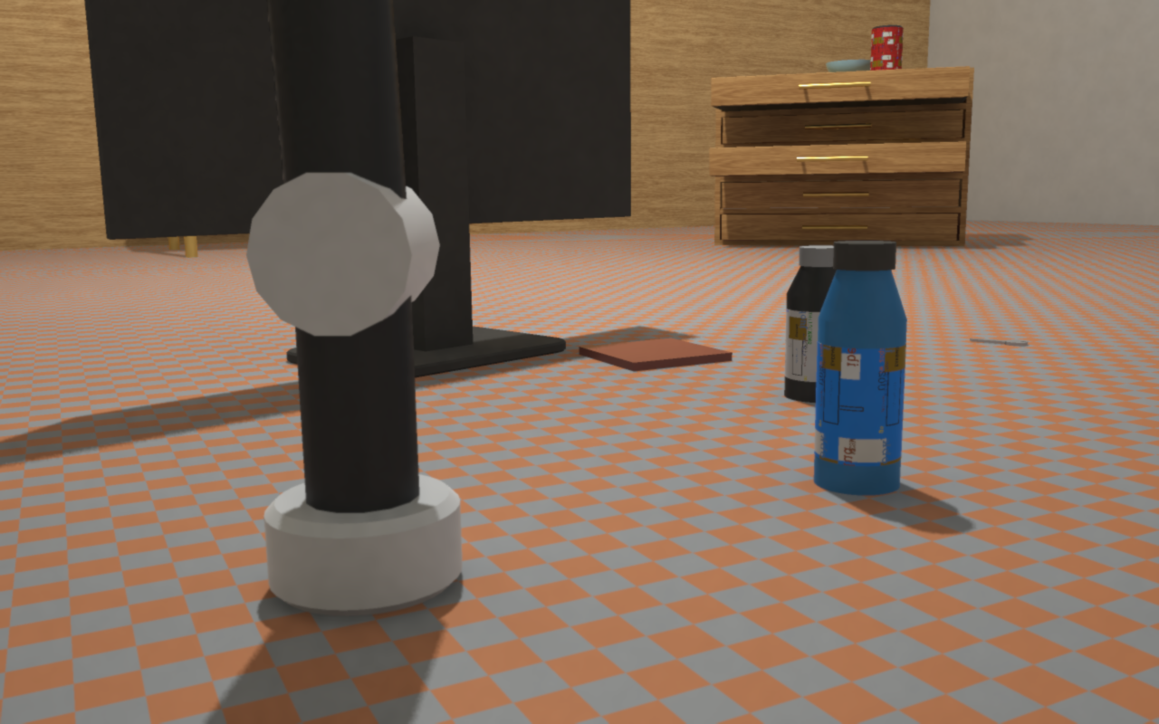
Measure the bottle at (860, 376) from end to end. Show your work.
Physical span ≈ 12.5 cm
Edges: (856, 494), (865, 241)
Span in the image = √((865 - 856)² + (494 - 241)²) = 253 px
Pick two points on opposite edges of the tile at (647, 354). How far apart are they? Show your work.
Physical span ≈ 11.0 cm
Edges: (595, 359), (716, 348)
Span in the image = √((716 - 595)² + (359 - 348)²) = 121 px
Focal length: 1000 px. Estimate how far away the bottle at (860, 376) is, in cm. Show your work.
Depth = focal length × physical span / span in the image = 1000 × 12.5 / 253 = 49.4 cm
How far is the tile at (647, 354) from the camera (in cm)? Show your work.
Depth = focal length × physical span / span in the image = 1000 × 11.0 / 121 = 90.9 cm
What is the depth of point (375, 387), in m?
0.364
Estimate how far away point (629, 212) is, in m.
1.105
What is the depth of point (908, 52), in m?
4.195
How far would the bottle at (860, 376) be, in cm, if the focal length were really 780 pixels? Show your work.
Depth = focal length × physical span / span in the image = 780 × 12.5 / 253 = 38.5 cm
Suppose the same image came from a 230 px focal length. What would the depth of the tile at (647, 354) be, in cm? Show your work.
Depth = focal length × physical span / span in the image = 230 × 11.0 / 121 = 20.9 cm
